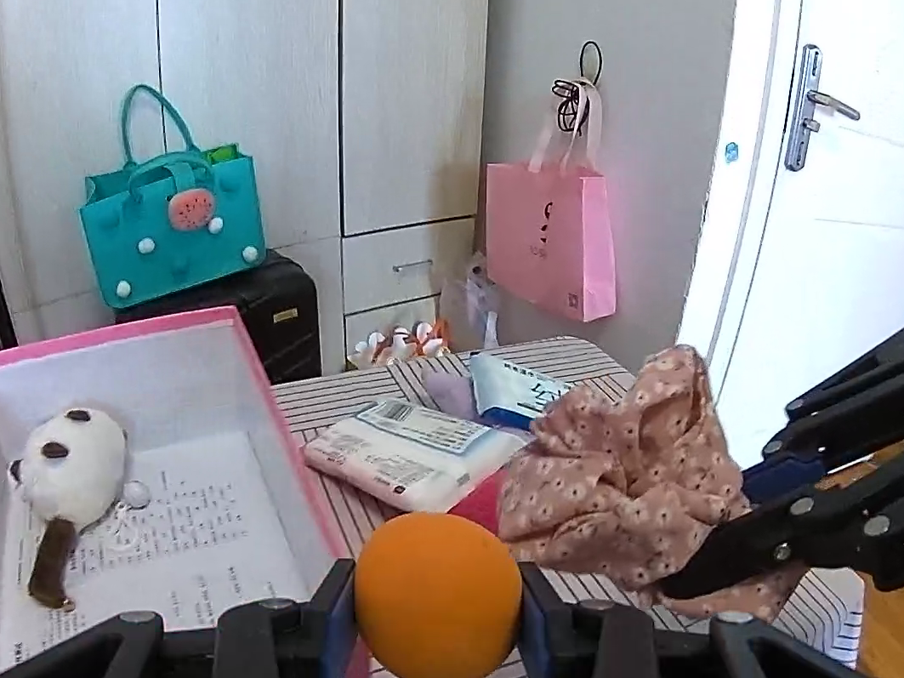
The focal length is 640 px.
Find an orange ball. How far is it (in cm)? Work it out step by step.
Pixel: (438, 585)
Edges: (355, 600), (520, 600)
Span in pixels = 520 − 355 = 165 px
Actual span ≈ 3.5 cm
Distance from the camera = focal length × actual span ÷ span in pixels = 640 × 3.5 ÷ 165 = 13.6 cm
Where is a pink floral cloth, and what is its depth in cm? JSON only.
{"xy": [618, 489], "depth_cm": 18.4}
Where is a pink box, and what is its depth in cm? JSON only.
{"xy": [235, 523], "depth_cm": 40.4}
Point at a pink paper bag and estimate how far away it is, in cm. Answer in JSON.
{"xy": [552, 255], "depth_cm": 111.6}
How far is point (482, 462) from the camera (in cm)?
40.6
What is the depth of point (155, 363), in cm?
42.2
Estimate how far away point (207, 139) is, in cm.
103.6
